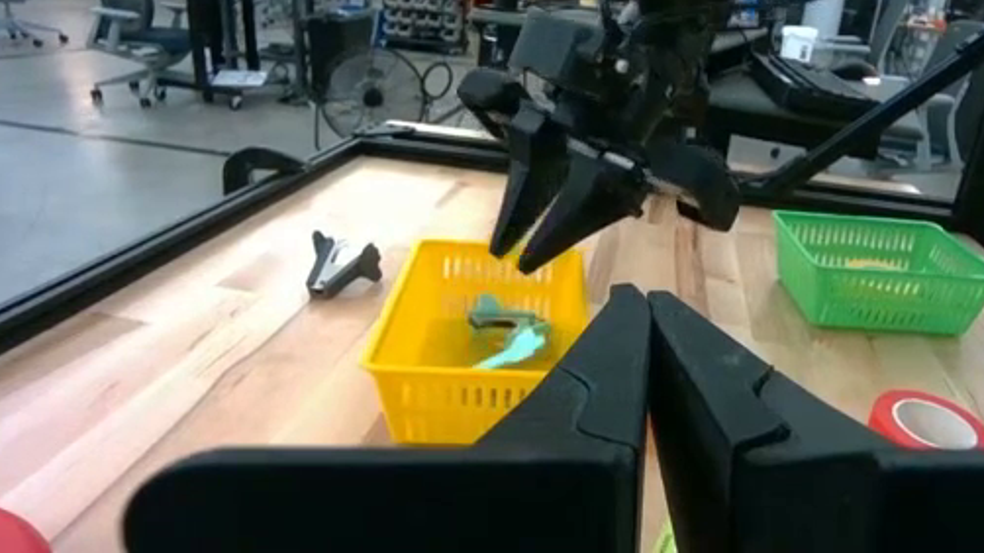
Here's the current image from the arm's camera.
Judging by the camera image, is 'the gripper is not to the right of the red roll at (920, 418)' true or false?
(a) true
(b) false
a
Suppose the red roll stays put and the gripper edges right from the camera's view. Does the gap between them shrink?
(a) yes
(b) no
a
